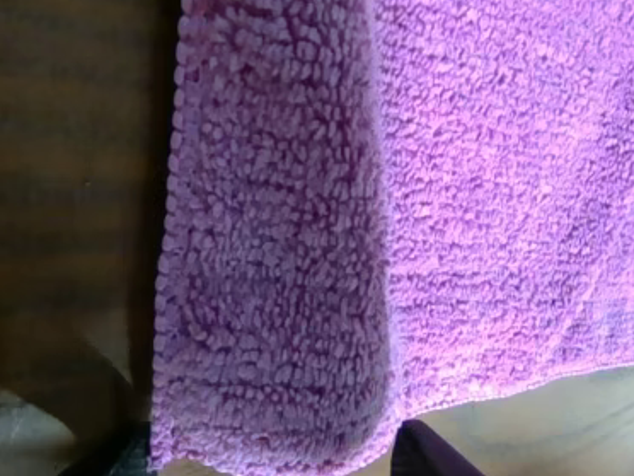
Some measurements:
The distance from the camera to the surface at (370,115) comes out to 8.5 centimeters.
The distance from the camera to the surface at (220,261) comes out to 8.1 centimeters.
The distance from the camera to the surface at (58,347) comes out to 7.9 centimeters.
The distance from the camera to the surface at (493,190) comes out to 13.1 centimeters.
